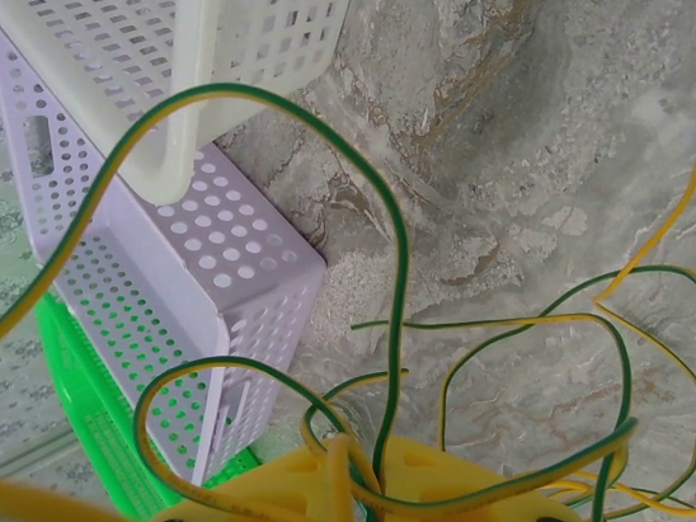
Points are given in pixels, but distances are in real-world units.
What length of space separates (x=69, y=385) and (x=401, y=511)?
72.6 centimetres

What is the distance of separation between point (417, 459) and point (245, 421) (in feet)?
1.092

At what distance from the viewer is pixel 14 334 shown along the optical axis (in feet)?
2.182

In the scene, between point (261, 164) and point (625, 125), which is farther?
point (261, 164)

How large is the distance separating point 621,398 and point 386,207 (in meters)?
0.135

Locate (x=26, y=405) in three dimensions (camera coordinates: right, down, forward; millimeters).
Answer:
(-505, 227, 771)

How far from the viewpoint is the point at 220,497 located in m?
0.068

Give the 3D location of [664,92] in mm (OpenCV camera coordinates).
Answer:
(99, -53, 153)

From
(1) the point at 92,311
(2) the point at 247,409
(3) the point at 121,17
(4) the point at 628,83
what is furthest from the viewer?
(1) the point at 92,311

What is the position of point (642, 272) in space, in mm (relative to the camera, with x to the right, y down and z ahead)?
(105, 4, 175)

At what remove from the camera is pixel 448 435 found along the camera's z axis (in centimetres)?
27.7

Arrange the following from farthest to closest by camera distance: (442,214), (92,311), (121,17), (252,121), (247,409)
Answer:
(92,311) → (247,409) → (252,121) → (121,17) → (442,214)

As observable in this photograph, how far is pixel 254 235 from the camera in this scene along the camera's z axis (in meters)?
0.295

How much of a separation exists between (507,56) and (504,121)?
2.3cm

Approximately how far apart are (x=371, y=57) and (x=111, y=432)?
63.6 cm

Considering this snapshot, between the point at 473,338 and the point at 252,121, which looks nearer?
the point at 473,338

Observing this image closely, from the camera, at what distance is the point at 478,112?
20.1 centimetres

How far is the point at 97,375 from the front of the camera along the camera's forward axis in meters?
0.468

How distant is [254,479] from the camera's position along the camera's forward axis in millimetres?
74

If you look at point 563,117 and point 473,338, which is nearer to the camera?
point 563,117

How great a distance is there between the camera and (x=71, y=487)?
827 millimetres

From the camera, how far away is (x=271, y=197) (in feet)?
1.068

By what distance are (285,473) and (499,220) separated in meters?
0.161
